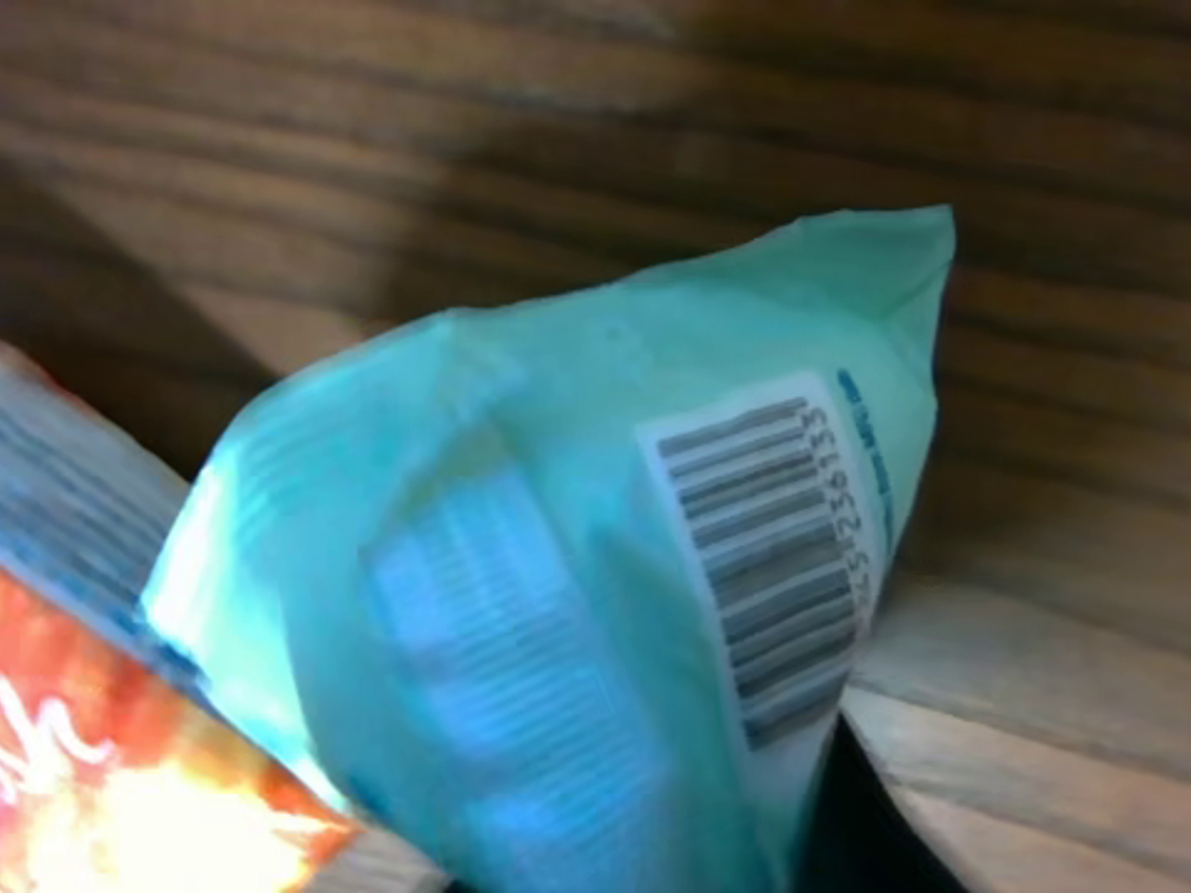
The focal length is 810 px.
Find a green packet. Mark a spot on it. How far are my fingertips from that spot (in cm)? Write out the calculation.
Where the fingertips would meet: at (665, 738), depth ≈ 9.5 cm
Green packet: at (512, 594), depth ≈ 5.3 cm
Forward = object depth - fingertip depth = 5.3 - 9.5 = -4.2 cm
Right of the fingertips ≈ -1.0 cm
Down from the fingertips ≈ -2.5 cm
Total distance = √(forward² + right² + down²) = √((-4.2)² + (-1.0)² + (-2.5)²) = 5.0 cm
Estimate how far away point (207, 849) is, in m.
0.082
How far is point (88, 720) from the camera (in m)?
0.078
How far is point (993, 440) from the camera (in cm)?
8.4
